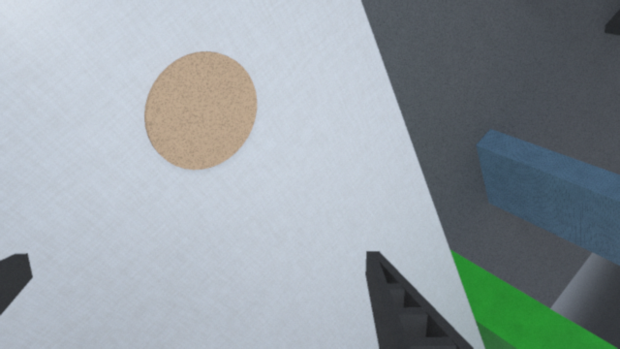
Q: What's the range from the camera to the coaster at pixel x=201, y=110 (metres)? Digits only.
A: 0.36
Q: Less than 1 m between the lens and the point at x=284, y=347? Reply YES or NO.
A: YES
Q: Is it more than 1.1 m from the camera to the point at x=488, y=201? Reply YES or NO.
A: YES
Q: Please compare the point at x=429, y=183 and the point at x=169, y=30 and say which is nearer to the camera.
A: point at x=169, y=30
